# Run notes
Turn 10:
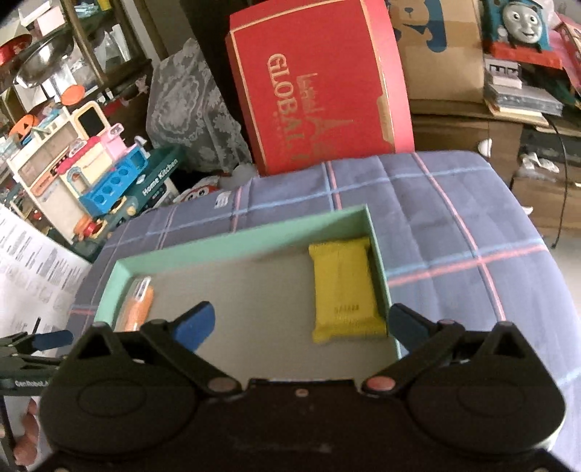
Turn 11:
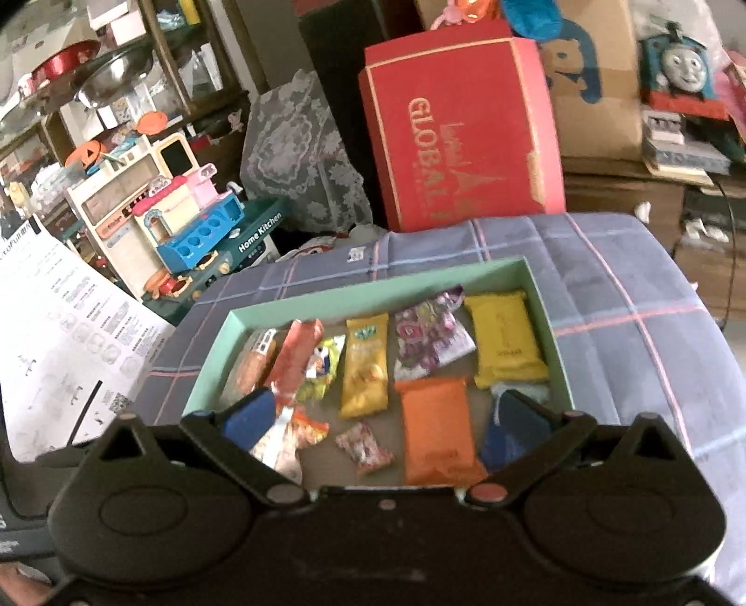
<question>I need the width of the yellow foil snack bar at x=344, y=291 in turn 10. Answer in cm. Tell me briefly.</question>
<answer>Probably around 6.0 cm.</answer>
